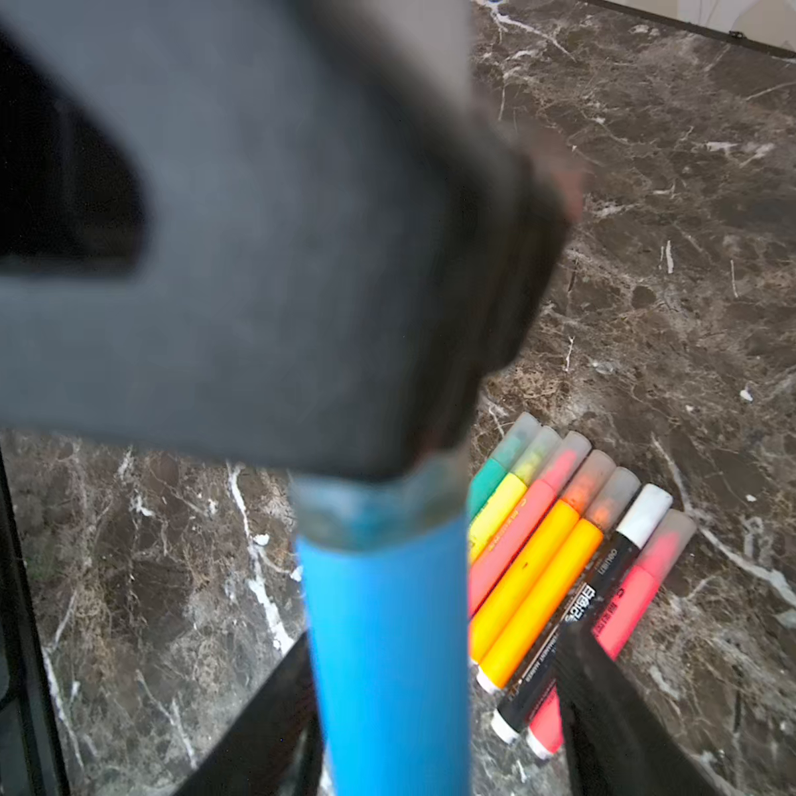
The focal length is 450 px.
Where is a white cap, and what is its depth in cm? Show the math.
Position in the image: (650, 507)
Edge pixels: (628, 538), (661, 489)
Apparent span = √((661 - 628)² + (538 - 489)²) = 59 px
True span ≈ 3.1 cm
Depth = focal length × true span / apparent span = 450 × 3.1 / 59 = 23.6 cm
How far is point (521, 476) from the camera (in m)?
0.272
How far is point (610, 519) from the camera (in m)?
0.249
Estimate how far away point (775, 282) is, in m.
0.282
